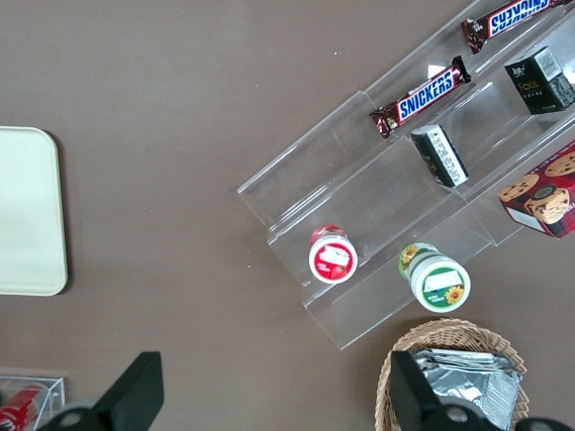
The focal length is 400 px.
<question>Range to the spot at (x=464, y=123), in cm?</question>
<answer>57.0</answer>
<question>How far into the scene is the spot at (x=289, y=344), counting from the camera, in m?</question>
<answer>0.645</answer>
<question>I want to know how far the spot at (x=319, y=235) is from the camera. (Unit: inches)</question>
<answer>16.9</answer>
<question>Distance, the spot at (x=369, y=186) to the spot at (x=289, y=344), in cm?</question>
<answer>28.3</answer>
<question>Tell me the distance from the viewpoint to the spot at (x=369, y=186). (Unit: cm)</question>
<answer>59.1</answer>
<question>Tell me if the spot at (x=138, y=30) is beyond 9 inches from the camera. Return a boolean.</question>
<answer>True</answer>
